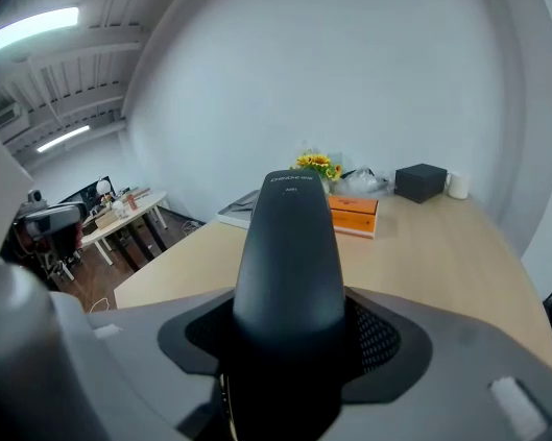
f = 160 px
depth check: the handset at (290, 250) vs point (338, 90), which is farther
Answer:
point (338, 90)
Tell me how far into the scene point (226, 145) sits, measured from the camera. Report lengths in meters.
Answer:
1.191
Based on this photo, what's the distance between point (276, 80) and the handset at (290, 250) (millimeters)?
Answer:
1007
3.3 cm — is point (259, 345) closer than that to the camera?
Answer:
no
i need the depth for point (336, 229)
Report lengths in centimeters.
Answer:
40.3
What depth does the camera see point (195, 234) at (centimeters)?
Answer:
58.9
